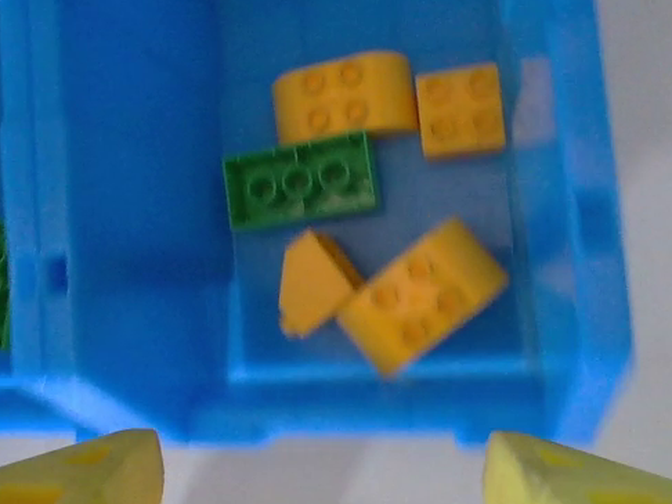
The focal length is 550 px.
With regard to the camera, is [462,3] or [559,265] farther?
[462,3]

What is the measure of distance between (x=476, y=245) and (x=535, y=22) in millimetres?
84

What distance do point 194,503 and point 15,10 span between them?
22.0cm

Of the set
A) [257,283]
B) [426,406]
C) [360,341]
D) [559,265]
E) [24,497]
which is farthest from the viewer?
[257,283]

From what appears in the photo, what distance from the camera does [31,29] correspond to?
0.16 metres

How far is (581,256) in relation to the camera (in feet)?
0.40

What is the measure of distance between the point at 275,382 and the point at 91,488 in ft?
0.56

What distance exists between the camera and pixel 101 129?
0.17m

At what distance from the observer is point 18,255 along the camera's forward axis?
0.15 metres

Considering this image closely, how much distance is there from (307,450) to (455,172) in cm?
14.1

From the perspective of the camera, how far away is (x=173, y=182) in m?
0.21

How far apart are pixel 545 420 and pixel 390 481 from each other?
0.09 meters

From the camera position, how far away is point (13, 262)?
6.12 inches

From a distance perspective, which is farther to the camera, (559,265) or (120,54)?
(120,54)

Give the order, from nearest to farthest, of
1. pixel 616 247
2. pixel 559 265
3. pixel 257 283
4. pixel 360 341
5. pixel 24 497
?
pixel 24 497, pixel 616 247, pixel 559 265, pixel 360 341, pixel 257 283

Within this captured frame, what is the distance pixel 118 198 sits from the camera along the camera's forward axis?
0.568ft

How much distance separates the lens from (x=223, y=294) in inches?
9.34

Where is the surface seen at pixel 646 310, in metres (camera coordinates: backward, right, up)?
(-0.218, 0.123, -0.023)

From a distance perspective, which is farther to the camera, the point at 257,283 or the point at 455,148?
the point at 257,283

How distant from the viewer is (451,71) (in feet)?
0.77

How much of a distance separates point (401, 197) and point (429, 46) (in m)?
0.07

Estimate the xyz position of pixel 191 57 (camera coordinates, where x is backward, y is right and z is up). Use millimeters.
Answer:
(-233, -62, 84)

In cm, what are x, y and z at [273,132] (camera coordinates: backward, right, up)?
(-25.3, -2.9, 5.6)
